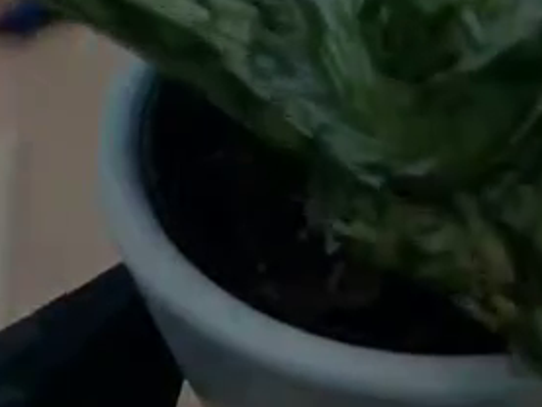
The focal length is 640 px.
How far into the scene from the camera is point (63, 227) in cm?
21.1

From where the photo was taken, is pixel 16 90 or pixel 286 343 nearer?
pixel 286 343

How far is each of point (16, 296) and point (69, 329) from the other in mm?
139

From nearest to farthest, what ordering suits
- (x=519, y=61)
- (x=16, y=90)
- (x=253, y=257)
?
(x=519, y=61) → (x=253, y=257) → (x=16, y=90)

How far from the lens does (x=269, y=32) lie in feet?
0.219

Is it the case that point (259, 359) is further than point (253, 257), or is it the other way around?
point (253, 257)

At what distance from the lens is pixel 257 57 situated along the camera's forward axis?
0.066 metres

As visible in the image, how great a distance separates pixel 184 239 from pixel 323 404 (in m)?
0.029

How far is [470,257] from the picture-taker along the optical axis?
6.3 cm

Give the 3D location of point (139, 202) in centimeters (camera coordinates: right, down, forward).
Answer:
(-1.4, 0.0, 7.1)

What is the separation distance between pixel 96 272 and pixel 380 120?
0.152 metres

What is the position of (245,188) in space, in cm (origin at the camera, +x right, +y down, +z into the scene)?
(-0.3, -0.2, 8.8)

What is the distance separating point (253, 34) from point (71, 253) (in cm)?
15.5

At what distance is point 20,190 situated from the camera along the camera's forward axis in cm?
22.3

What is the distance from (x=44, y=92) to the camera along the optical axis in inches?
9.55

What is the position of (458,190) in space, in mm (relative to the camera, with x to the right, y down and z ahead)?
(20, -1, 65)

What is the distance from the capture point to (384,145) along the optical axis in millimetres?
65

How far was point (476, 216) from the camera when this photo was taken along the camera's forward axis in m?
0.064

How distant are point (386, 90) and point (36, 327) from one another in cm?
4.8

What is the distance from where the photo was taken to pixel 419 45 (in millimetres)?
63

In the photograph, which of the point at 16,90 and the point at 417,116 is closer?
the point at 417,116

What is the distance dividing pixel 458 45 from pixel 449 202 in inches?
0.64

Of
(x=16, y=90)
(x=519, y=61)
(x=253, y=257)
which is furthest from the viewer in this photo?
(x=16, y=90)
